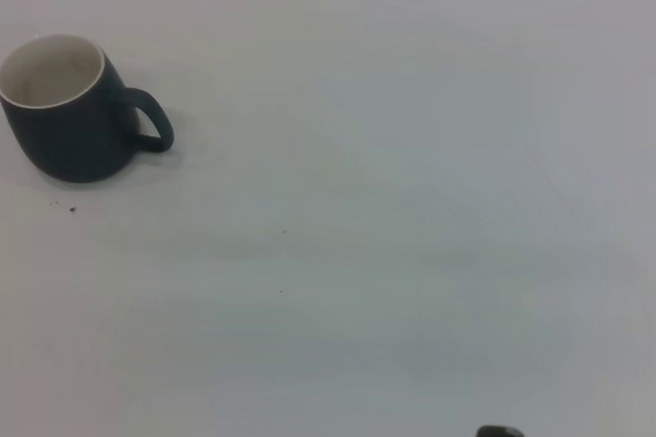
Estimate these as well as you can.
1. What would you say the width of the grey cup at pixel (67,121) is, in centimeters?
10 cm, roughly.
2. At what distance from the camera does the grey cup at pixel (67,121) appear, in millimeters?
Close to 529 mm.
